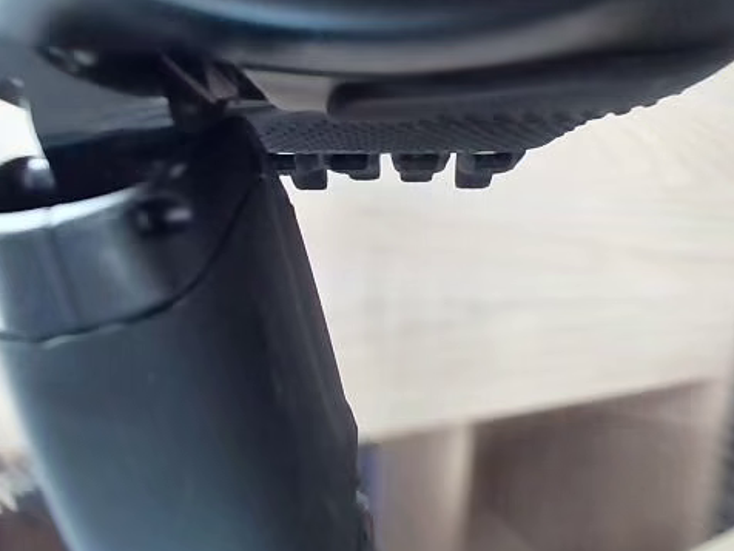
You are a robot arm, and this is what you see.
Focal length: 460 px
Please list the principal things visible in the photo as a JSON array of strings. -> ["dark cylindrical part with a rim", "dark rounded part with a textured underside", "row of small blocky protrusions", "pale surface with faint grain", "blurred brownish area"]
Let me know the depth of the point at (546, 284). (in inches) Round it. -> 15
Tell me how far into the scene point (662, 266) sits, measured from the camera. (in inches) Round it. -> 17
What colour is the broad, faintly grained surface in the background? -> The surface is a pale cream or beige colour.
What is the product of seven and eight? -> Fifty-six.
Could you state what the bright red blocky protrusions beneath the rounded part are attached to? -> The protrusions are black, not red.
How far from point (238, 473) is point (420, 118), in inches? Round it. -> 2
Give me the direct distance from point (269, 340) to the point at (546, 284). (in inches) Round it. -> 14
